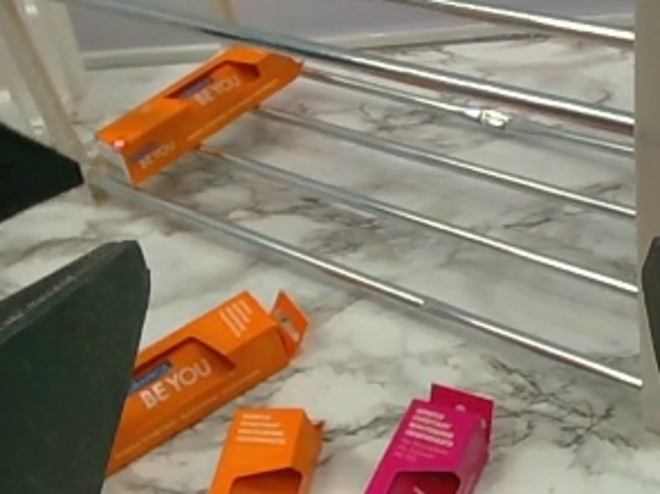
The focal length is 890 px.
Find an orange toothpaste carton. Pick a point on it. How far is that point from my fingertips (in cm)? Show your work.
Where the fingertips would meet: at (389, 261), depth ~ 14.9 cm
Orange toothpaste carton: at (167, 126), depth ~ 62.9 cm
Ahead = object depth - fingertip depth = 62.9 - 14.9 = 48.0 cm
Right of the fingertips ~ -17.8 cm
Down from the fingertips ~ -3.2 cm
Distance = sqrt(ahead**2 + right**2 + down**2) = sqrt(48.0**2 + (-17.8)**2 + (-3.2)**2) = 51.3 cm
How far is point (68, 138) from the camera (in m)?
0.629
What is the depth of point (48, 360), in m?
0.112
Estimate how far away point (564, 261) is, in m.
0.548
